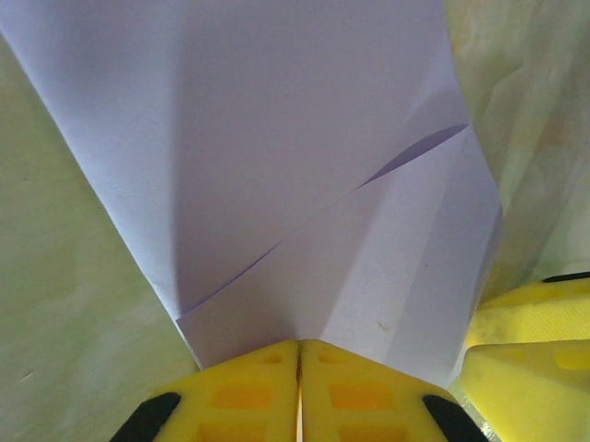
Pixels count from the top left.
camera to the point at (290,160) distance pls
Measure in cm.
8.2
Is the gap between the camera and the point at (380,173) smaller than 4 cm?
no
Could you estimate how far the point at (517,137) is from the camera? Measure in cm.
13.1
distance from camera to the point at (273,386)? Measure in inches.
2.6
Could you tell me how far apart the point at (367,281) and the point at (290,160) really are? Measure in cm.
4.3
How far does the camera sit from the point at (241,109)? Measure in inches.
2.9
